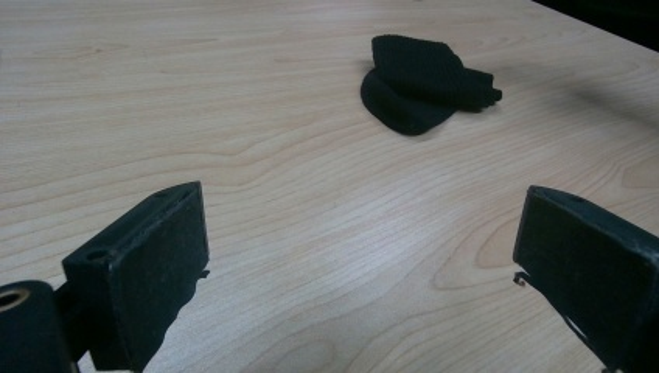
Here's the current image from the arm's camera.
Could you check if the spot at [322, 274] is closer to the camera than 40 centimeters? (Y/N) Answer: Y.
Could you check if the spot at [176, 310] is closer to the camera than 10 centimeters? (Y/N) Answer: Y.
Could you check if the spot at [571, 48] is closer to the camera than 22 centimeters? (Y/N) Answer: N.
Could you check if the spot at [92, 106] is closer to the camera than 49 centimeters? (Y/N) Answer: Y.
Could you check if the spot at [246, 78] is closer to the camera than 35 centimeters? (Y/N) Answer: Y.
